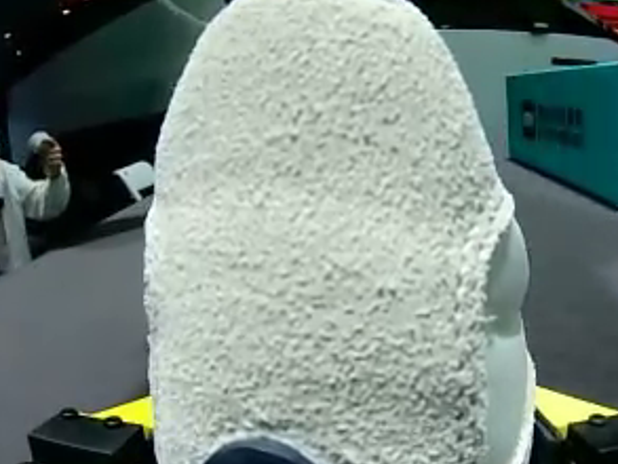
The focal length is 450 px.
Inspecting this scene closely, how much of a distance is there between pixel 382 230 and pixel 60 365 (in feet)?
0.77

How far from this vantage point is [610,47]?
2.14 m

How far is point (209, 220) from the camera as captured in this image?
0.06 meters

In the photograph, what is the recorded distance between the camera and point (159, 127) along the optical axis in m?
2.60

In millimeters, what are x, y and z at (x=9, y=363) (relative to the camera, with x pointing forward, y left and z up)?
(219, 183, -78)

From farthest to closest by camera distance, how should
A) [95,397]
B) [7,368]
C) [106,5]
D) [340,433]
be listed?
[106,5] > [7,368] > [95,397] > [340,433]

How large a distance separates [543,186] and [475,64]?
2.16 m

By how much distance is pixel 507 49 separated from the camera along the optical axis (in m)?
2.26

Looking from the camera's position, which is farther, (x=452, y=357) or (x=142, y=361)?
(x=142, y=361)

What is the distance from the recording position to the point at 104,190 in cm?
272.9

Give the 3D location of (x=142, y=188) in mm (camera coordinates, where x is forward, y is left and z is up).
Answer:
(1939, 763, 195)

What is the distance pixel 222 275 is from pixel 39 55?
3442 mm

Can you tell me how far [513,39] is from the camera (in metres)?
2.24

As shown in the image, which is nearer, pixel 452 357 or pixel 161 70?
pixel 452 357

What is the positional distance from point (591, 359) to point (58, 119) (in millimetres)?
3233

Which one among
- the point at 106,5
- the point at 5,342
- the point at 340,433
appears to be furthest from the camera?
the point at 106,5

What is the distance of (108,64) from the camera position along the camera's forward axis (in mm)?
2552

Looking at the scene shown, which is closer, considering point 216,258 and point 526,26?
point 216,258

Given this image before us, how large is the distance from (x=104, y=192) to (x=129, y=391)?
9.385 feet

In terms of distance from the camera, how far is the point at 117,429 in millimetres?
80

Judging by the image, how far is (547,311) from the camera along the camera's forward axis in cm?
20.9

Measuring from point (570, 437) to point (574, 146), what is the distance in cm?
46.5

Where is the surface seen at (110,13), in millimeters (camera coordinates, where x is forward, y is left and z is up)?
(2484, 1330, 1415)
